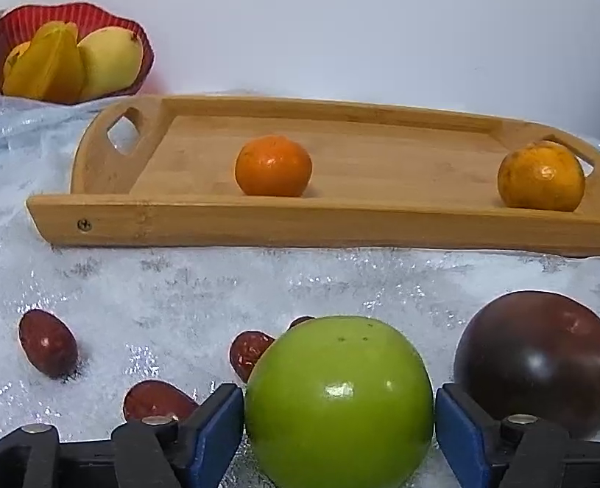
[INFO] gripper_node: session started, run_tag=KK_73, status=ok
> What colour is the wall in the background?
White, slightly bluish
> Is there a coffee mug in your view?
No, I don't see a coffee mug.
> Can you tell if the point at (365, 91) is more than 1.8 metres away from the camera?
No
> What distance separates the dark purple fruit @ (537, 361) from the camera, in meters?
0.167 metres
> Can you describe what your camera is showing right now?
A round green fruit sits between my gripper's fingers, with a dark round fruit and some small reddish-brown ones nearby, and a wooden tray holding two orange fruits behind them on a whitish surface.
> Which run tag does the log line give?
The run tag in the log line is KK_73.
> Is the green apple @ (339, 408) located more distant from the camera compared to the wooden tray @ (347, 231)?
No
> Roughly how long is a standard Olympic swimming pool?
50 metres
